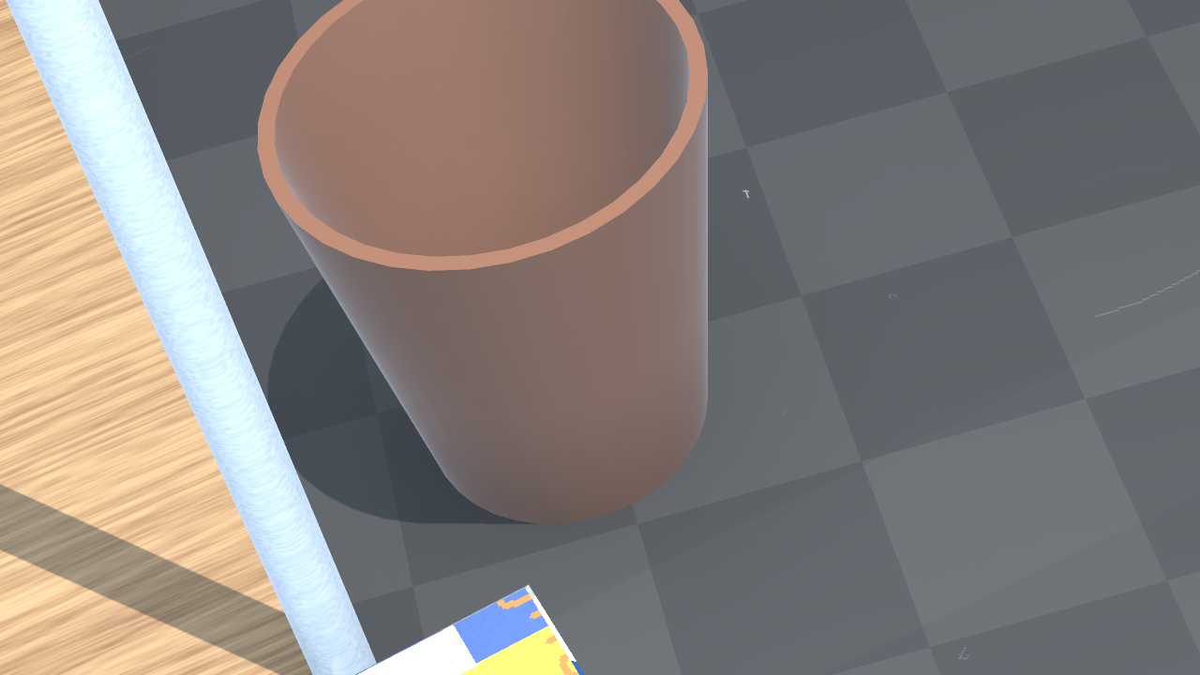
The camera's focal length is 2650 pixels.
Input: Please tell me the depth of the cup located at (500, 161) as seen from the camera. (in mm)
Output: about 496 mm
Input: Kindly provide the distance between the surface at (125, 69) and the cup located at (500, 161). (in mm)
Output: about 146 mm
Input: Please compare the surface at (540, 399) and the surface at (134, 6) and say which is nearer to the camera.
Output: the surface at (540, 399)
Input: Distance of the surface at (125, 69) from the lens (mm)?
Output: about 357 mm
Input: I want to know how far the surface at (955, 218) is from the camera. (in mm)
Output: about 522 mm
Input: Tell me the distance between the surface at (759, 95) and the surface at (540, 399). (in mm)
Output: about 125 mm
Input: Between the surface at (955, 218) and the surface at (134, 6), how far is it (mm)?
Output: about 202 mm
